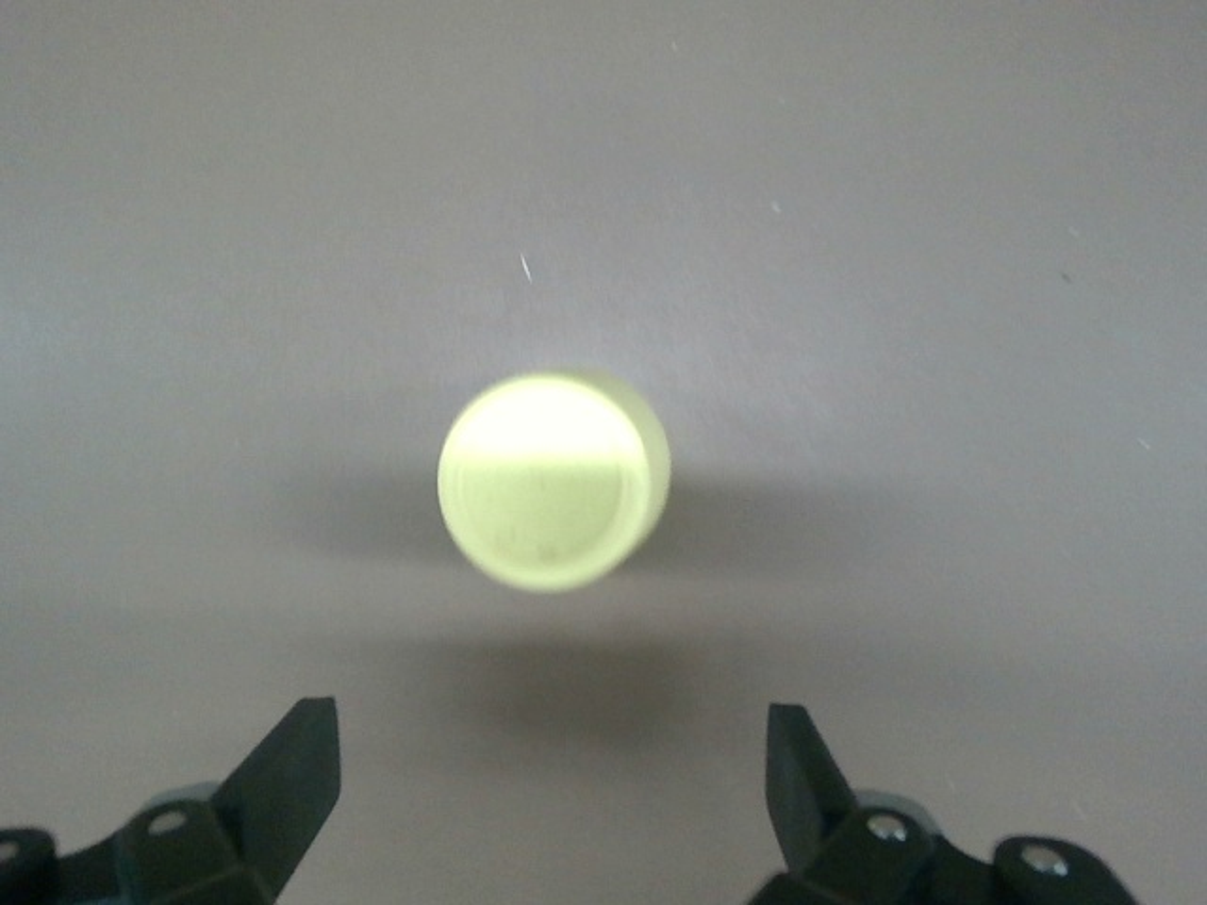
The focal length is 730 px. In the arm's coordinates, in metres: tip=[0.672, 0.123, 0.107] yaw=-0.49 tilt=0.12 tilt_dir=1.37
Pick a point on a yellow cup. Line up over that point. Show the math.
Yellow cup: pixel (555, 460)
Going straight down, the gripper lands at: (587, 615)
Gap right in the picture: about -0.002 m
Gap up in the picture: about 0.059 m
Picture right, in the arm's axes = (cos(yaw), sin(yaw)) = (cos(-0.49), sin(-0.49)) = (0.882, -0.471)
Picture up, in the arm's axes = (-sin(yaw), cos(yaw)) = (0.471, 0.882)
Move = gap right * picture right + gap up * picture up = -0.002 * (0.882, -0.471) + 0.059 * (0.471, 0.882) = (0.026, 0.053) m
New position = tip + move = (0.672, 0.123) + (0.026, 0.053) = (0.698, 0.176) m
Length of the move = sqrt(0.026^2 + 0.053^2) = 0.059 m
Already lined up (within 0.02 m)? 0.059 >= 0.02, so no
